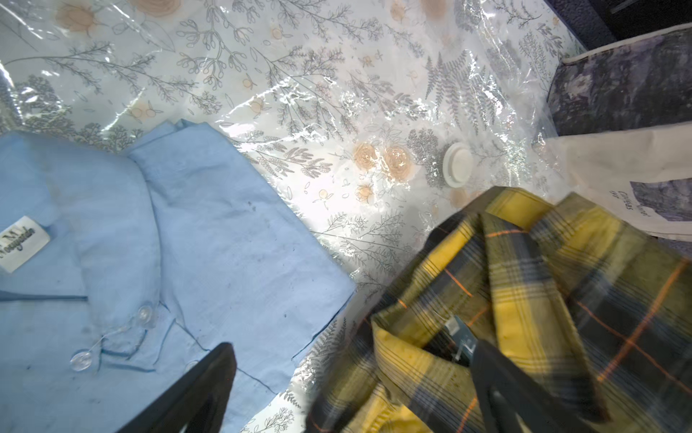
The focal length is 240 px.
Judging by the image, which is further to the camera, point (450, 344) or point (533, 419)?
point (450, 344)

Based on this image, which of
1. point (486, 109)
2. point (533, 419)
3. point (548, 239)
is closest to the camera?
point (533, 419)

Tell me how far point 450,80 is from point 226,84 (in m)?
0.273

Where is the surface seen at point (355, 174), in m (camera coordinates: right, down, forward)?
(0.008, -0.043, 0.274)

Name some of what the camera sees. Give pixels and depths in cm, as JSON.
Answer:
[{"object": "blue shirt", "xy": [186, 243], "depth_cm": 21.3}, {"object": "plaid collar", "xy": [524, 281], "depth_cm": 17.8}]

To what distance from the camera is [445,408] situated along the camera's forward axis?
0.169m

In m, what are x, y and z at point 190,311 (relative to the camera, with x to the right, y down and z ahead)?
(-0.141, 0.081, 0.216)

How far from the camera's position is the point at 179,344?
0.214m

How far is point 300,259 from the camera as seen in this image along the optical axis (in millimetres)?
253

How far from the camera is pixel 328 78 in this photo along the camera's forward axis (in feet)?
0.843

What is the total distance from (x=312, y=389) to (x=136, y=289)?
7.58 inches

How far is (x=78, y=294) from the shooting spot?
0.187 meters

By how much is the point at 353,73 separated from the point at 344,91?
2.3cm

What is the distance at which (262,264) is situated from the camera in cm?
23.8

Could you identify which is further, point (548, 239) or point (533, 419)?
point (548, 239)

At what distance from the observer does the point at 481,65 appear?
345mm

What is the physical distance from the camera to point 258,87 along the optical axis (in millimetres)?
230

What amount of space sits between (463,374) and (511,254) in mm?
90
